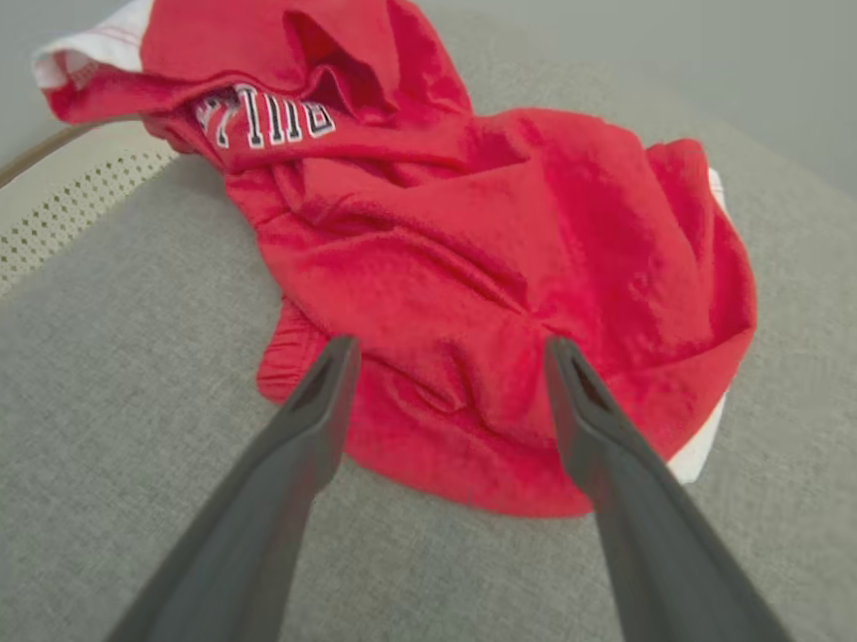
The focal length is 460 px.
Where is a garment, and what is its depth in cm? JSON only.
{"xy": [446, 237], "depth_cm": 15.7}
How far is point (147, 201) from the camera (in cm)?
20.7
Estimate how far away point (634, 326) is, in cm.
17.4
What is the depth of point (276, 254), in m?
0.164
